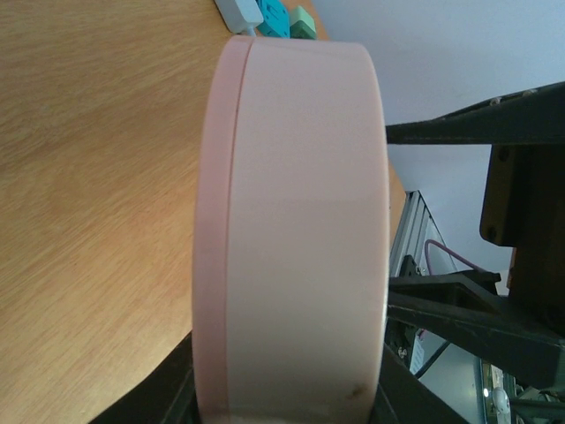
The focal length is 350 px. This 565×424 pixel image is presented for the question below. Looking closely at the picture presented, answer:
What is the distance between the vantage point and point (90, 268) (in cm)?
22.4

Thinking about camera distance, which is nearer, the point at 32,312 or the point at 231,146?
the point at 231,146

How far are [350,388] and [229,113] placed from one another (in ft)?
0.180

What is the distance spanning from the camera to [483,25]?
0.566m

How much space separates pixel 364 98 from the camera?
0.223 feet

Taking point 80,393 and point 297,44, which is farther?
point 80,393

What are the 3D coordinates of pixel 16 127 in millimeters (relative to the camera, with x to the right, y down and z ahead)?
(-164, -51, 213)

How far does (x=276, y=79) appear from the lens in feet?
0.225

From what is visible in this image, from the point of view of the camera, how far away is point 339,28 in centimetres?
65.3

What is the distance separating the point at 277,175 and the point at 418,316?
105mm

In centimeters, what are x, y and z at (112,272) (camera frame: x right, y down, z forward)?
(-11.4, 4.3, 23.4)

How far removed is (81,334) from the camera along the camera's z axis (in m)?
0.211

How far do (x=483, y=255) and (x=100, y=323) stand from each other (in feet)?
2.796

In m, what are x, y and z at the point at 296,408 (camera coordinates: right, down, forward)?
(0.003, 0.037, 0.064)

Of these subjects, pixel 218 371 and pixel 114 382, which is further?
pixel 114 382

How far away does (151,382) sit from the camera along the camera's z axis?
0.062 metres

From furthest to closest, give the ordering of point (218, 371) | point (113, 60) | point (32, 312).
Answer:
point (113, 60), point (32, 312), point (218, 371)

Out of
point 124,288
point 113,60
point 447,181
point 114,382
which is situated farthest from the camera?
point 447,181

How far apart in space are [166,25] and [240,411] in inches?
14.02

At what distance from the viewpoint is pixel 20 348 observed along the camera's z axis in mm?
187

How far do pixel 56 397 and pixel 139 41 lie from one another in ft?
0.902

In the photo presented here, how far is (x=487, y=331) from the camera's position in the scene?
0.130 meters

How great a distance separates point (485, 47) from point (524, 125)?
58.6 cm
